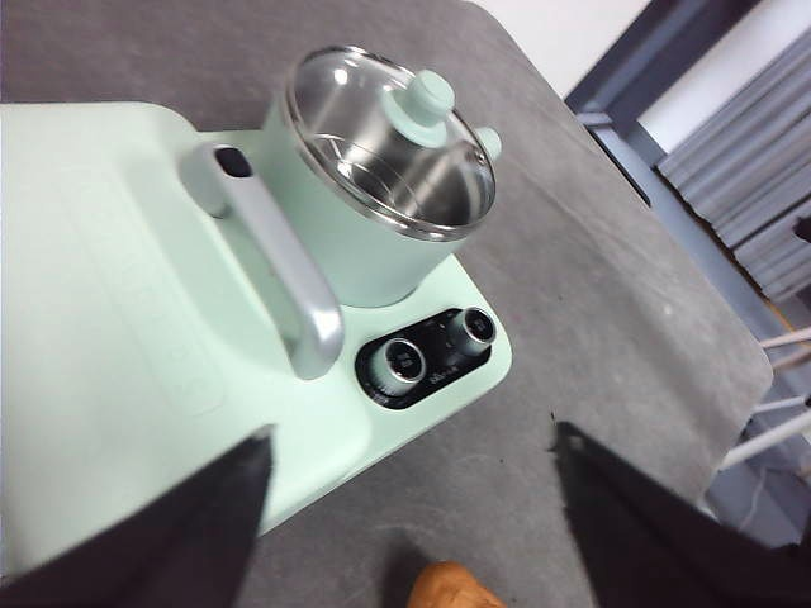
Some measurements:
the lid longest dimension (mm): 152
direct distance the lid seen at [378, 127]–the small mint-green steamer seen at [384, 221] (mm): 68
